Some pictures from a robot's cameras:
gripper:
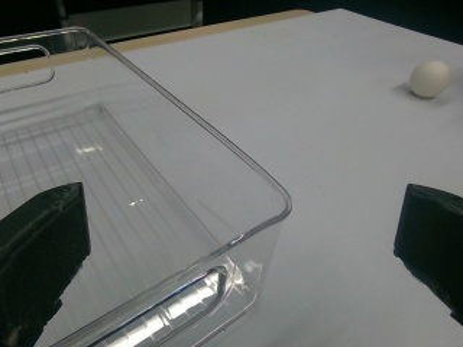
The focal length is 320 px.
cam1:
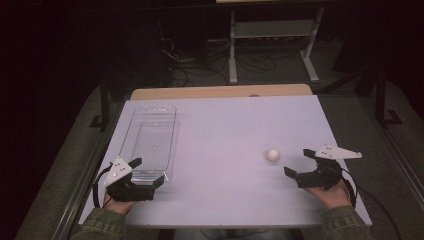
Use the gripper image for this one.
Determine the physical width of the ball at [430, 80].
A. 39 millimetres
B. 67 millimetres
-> A
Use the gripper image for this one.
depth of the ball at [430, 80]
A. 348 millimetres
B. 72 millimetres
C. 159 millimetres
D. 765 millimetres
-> A
